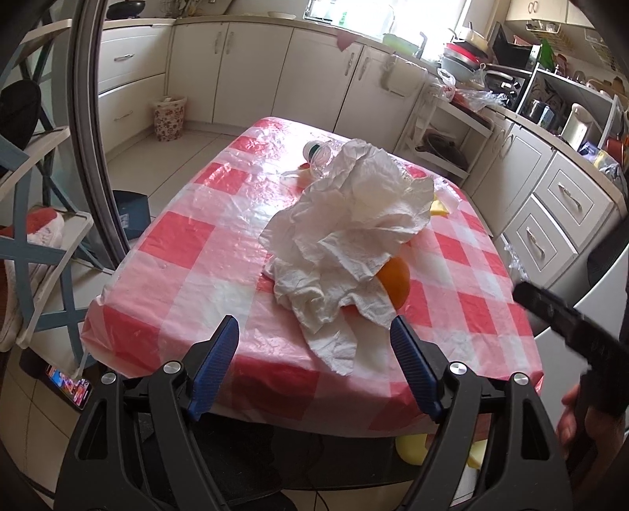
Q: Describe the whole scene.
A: A table with a red and white checked plastic cover stands in a kitchen, with crumpled white paper on top partly hiding an orange round object. White cabinets and drawers line the walls, and a window lets in light at the back. Two black gripper fingers with blue pads reach in from the bottom of the view.
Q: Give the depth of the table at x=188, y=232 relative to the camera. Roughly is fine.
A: 20 centimeters.
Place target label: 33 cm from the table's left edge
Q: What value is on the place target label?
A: The label gives 33 cm.
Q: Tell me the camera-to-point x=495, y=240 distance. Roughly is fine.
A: 80 centimeters.
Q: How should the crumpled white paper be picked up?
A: Pinch a raised fold and lift gently.
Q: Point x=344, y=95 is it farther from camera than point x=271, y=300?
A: Yes.
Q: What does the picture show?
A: A gripper faces a checked-cloth table holding crumpled white paper in a kitchen with white cabinets.
